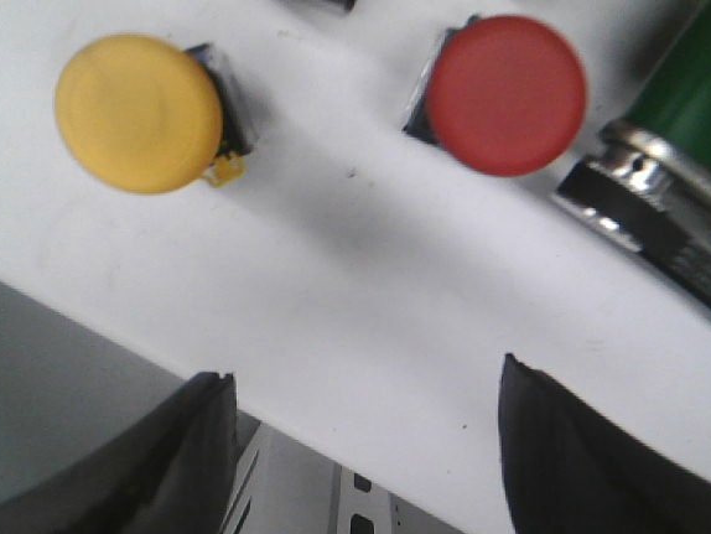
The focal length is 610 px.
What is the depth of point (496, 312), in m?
0.24
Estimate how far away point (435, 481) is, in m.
0.26
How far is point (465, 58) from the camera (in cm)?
14.3
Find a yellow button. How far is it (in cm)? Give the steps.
Location: (138, 110)
Endpoints: (105, 179), (171, 46)
Span in pixels = sqrt((171 - 105)^2 + (179 - 46)^2) = 148 px
Actual span: about 3.5 cm
Distance = focal length * actual span / span in pixels = 610 * 3.5 / 148 = 14.4 cm
